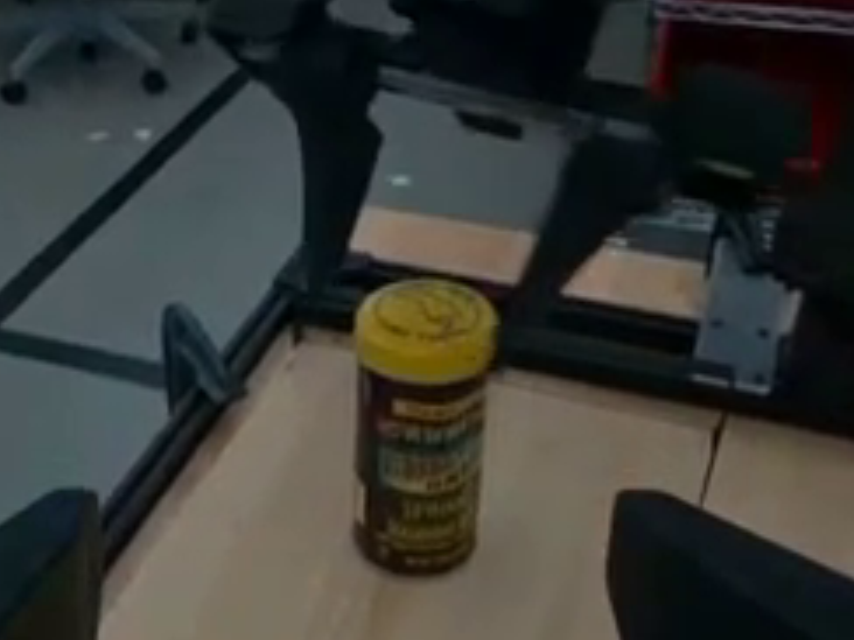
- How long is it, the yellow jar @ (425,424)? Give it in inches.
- roughly 4 in
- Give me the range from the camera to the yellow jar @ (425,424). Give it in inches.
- roughly 16 in
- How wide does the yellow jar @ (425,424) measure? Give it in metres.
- roughly 0.05 m
